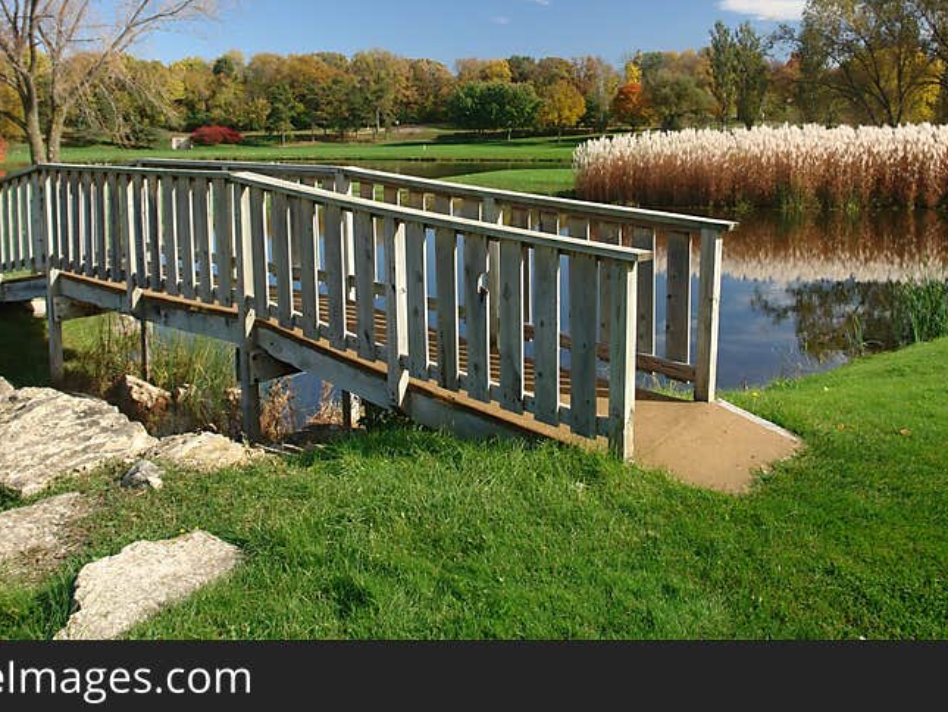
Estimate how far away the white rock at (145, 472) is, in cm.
454.1
